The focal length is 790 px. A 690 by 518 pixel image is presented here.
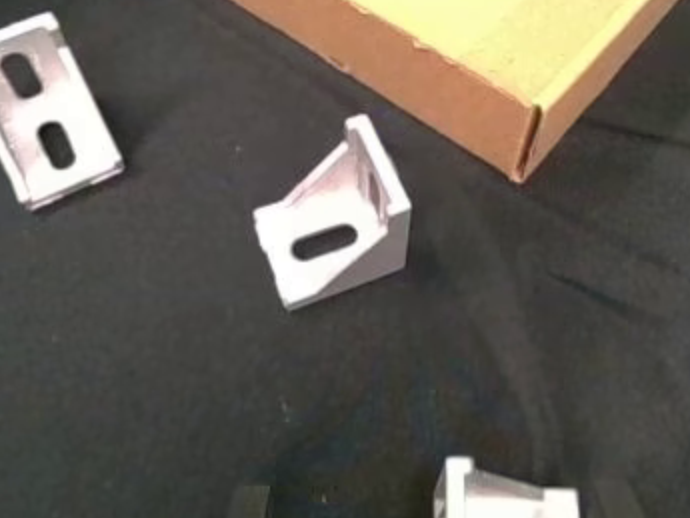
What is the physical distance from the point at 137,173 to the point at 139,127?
1.9cm

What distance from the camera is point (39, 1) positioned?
1.014 ft

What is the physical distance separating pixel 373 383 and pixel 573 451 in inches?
2.41

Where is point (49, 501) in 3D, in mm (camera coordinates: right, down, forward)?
(-82, 67, 223)

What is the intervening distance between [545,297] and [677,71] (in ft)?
0.363

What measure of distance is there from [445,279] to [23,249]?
0.450 ft

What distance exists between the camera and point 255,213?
0.839 ft

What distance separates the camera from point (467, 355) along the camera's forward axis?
0.790ft

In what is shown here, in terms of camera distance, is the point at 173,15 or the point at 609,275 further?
the point at 173,15

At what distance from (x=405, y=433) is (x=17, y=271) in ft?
0.438

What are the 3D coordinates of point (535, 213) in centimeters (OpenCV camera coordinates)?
(6.4, -1.6, 26.2)

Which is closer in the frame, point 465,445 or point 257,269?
point 465,445

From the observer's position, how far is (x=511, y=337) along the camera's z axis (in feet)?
0.798

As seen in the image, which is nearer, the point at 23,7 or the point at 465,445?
the point at 465,445

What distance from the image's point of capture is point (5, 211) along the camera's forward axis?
0.872 ft

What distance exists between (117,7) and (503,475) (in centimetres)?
22.4

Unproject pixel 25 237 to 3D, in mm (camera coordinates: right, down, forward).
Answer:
(-105, -7, 261)

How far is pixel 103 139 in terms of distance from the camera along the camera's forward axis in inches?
10.51

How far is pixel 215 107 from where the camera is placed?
0.930 ft

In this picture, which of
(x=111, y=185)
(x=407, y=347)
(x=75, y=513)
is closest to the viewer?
(x=75, y=513)

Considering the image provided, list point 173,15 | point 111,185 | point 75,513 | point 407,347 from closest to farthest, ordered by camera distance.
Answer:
point 75,513
point 407,347
point 111,185
point 173,15

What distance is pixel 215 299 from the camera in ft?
0.820

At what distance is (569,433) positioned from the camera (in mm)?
230
